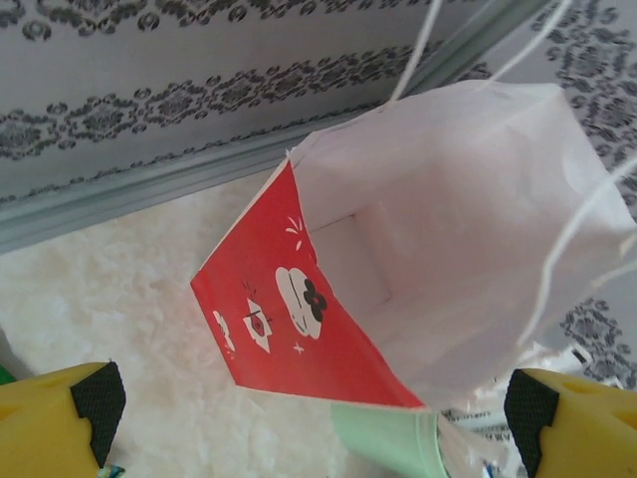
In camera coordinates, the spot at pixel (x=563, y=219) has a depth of 26.2cm.
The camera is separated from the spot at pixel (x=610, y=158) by 42.2cm.
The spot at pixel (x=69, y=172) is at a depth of 36.6cm.
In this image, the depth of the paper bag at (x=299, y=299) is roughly 19.2cm.
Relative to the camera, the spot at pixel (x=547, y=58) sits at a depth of 43.5cm.
